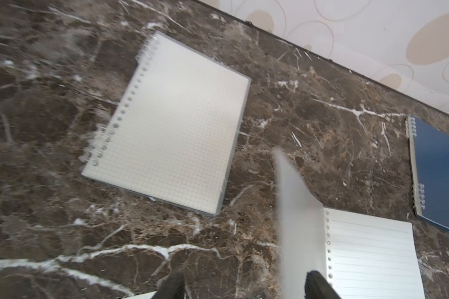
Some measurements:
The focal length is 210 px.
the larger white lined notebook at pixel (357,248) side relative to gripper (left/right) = right
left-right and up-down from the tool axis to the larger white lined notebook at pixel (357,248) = right: 16.7 centimeters and down: 15.1 centimeters
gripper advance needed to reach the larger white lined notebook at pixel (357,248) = 15.9 centimeters
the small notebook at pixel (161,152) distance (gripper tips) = 19.9 centimeters
